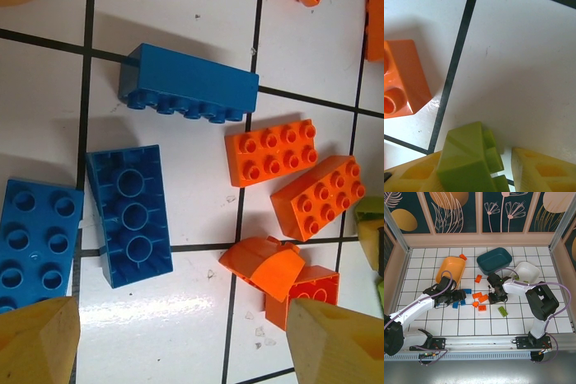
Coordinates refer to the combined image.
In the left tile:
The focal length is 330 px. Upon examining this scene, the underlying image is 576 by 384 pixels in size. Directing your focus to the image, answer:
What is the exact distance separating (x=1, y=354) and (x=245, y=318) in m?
0.185

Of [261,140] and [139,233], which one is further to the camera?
[261,140]

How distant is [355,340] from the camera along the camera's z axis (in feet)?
0.225

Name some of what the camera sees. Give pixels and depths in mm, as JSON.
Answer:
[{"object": "blue legos", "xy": [134, 213], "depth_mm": 155}]

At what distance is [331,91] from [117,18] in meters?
0.157

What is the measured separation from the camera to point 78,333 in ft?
0.301

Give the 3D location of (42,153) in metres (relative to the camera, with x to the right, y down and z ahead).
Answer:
(-0.070, -0.018, 0.150)

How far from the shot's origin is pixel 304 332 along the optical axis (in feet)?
0.271

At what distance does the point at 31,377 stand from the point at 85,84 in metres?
0.130

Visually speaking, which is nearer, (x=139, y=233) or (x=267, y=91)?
(x=139, y=233)

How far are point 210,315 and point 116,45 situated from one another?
0.166 metres

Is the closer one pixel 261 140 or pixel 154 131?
pixel 154 131

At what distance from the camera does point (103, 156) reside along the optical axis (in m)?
0.145

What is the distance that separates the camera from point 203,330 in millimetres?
206

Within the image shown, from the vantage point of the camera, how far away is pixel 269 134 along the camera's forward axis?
196 mm

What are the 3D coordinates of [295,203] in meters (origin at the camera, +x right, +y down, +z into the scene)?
(0.064, 0.007, 0.206)

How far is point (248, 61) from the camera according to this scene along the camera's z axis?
0.653 ft

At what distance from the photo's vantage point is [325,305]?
0.085 m
